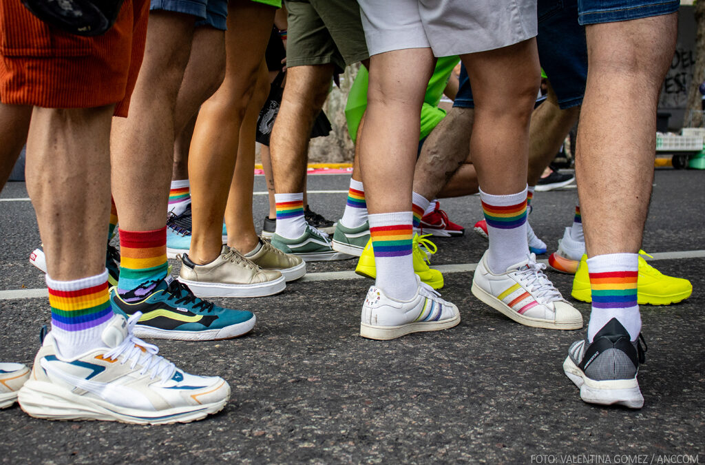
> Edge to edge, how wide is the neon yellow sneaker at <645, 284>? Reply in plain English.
Something like 0.1 meters.
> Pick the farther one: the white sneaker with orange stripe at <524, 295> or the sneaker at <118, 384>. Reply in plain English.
Looks like the white sneaker with orange stripe.
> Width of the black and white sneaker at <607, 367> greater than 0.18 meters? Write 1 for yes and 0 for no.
0
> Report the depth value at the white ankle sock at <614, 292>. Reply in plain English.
Approximately 1.6 meters.
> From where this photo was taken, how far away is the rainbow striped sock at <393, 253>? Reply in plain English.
The rainbow striped sock at <393, 253> sits about 1.8 meters away.
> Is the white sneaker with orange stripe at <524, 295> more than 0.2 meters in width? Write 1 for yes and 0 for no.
0
